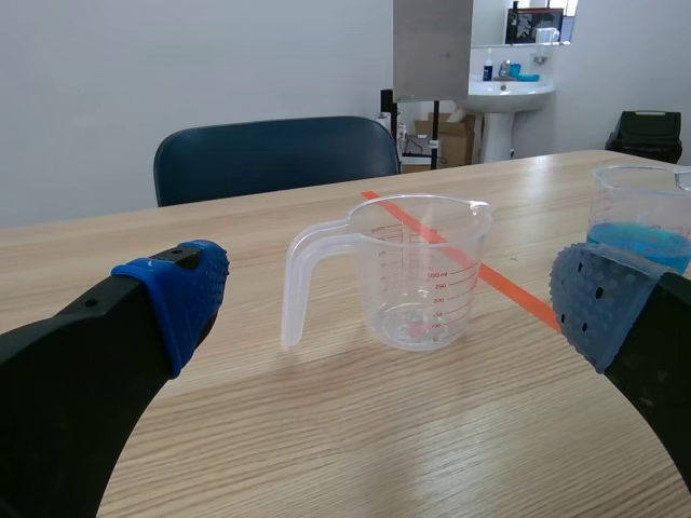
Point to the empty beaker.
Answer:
(416, 270)

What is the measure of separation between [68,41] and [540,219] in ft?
4.078

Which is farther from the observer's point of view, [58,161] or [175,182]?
[58,161]

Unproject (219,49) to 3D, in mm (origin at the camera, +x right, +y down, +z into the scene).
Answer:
(-385, -647, 1251)

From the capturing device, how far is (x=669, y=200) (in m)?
0.293

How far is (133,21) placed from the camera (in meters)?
1.135

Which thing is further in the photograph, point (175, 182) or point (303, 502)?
point (175, 182)

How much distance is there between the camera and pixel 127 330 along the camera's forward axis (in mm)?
79

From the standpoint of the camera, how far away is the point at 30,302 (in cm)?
36.1

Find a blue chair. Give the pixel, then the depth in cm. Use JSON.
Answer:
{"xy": [270, 158], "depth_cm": 69.0}

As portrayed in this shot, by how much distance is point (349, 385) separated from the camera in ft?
0.862

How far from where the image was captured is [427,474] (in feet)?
0.672

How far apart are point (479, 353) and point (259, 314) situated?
16.8 centimetres

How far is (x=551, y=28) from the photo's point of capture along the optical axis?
74.98 inches

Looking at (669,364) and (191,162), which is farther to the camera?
(191,162)

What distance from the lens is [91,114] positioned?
1.176m

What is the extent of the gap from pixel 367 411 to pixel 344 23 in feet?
4.717

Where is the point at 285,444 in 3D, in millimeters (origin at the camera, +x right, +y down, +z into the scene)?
(-34, 94, 223)

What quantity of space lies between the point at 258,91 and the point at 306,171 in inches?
30.96
